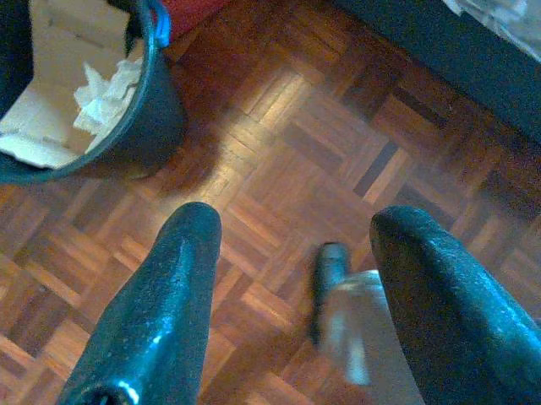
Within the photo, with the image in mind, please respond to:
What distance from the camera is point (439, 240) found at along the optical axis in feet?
0.24

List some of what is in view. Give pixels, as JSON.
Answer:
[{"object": "dark bin", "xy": [126, 110]}]

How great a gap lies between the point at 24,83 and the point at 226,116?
0.32 m

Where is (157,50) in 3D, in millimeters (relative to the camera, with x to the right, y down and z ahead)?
(-124, -170, 385)

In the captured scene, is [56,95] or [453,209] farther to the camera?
[453,209]

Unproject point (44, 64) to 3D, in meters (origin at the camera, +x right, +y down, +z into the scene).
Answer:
(-0.330, -0.202, 0.505)

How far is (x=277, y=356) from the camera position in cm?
64.1

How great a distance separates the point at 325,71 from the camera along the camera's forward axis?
0.66 m

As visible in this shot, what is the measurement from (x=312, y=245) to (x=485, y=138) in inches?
15.53

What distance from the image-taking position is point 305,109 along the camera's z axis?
0.66m

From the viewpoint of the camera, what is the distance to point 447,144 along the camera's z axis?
653 mm

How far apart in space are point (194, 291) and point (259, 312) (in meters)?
0.61

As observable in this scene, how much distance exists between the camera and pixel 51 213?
2.176ft

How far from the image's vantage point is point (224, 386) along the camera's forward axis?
64.0 centimetres

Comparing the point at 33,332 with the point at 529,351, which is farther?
the point at 33,332

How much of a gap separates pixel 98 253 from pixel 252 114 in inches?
15.73

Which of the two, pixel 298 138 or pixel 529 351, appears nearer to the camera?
pixel 529 351

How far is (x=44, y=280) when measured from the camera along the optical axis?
0.66 meters
